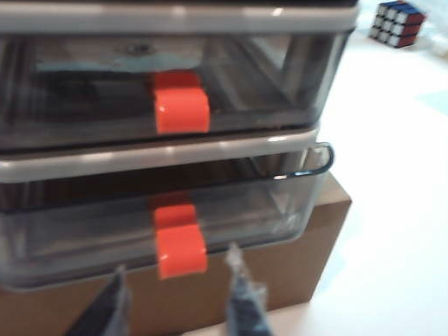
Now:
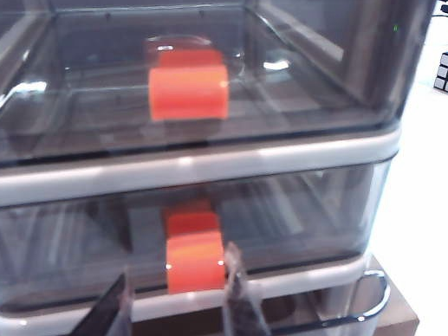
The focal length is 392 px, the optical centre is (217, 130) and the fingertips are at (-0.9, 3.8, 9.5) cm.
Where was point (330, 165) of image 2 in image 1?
[301, 31]
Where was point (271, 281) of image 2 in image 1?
[237, 143]
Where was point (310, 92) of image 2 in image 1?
out of view
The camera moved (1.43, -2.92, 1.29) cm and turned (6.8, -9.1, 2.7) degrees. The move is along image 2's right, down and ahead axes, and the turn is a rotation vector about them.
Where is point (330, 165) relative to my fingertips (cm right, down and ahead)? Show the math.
Match in image 1: (301, 31)
Lens distortion: small
Corrected for the turn = (301, 31) rotated by (-6.8, 9.1, -2.7) degrees = (362, 71)
Parallax in y = 71 - 165 = -94 px
Pixels from centre = 71 - 130 = -59 px
Depth = (focal length * move down - pixels from centre * move ahead) / parallax = (392 * (-2.92) - (-59) * 1.29) / (-94) = (-1144.64 - (-76.11)) / (-94) = -1068.53 / (-94) = 11.4 cm
Right of the camera = (x - centre x) * depth / focal length = (330 - 217) * 11.4 / 392 = 3.3 cm
Down from the camera = (y - centre y) * depth / focal length = (165 - 130) * 11.4 / 392 = 1.0 cm
Offset = (right, down, depth) - fingertips = (3.3, 1.0, 11.4) - (-0.9, 3.8, 9.5) = (4.2, -2.8, 1.9) cm
If I closed now, would that point be between the fingertips? no
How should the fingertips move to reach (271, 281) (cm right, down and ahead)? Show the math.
Match in image 1: (237, 143)
Lens distortion: small
Corrected for the turn = (237, 143) rotated by (-6.8, 9.1, -2.7) degrees = (303, 188)
Parallax in y = 188 - 281 = -93 px
Pixels from centre = 188 - 130 = 58 px
Depth = (focal length * move down - pixels from centre * move ahead) / parallax = (392 * (-2.92) - 58 * 1.29) / (-93) = (-1144.64 - 74.82) / (-93) = -1219.46 / (-93) = 13.1 cm
Right of the camera = (x - centre x) * depth / focal length = (271 - 217) * 13.1 / 392 = 1.8 cm
Down from the camera = (y - centre y) * depth / focal length = (281 - 130) * 13.1 / 392 = 5.0 cm
Offset = (right, down, depth) - fingertips = (1.8, 5.0, 13.1) - (-0.9, 3.8, 9.5) = (2.7, 1.2, 3.6) cm
If I closed now, would that point be between the fingertips? no
